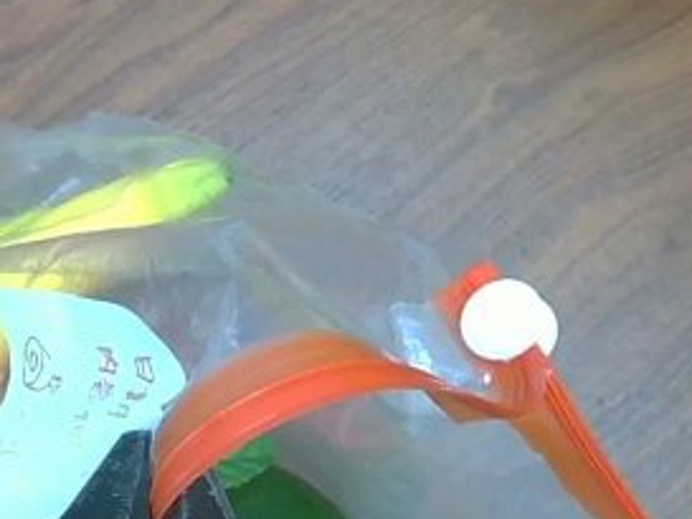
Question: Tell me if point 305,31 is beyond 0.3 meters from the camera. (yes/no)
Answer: yes

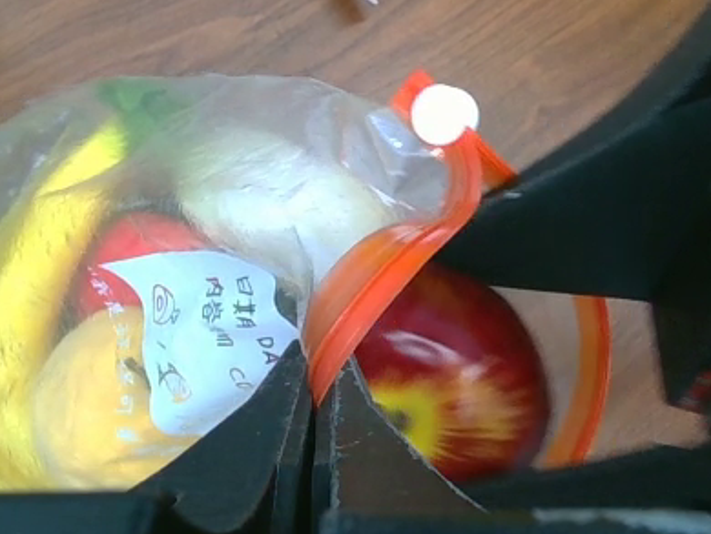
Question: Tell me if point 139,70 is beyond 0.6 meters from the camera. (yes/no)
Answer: no

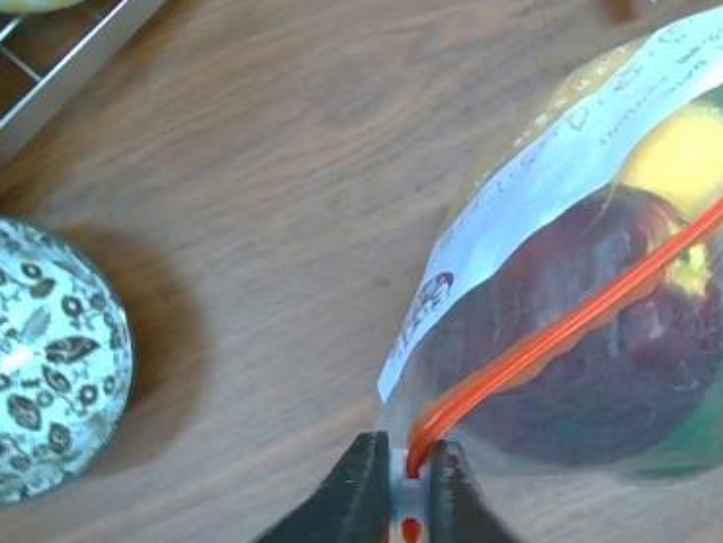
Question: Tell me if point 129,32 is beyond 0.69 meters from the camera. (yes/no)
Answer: no

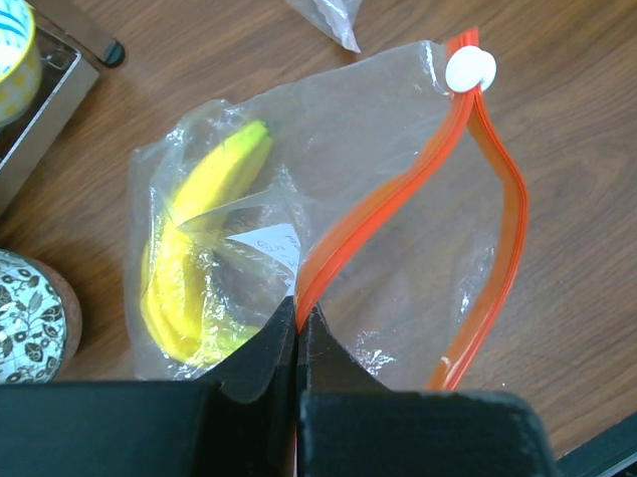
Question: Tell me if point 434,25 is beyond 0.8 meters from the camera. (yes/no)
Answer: no

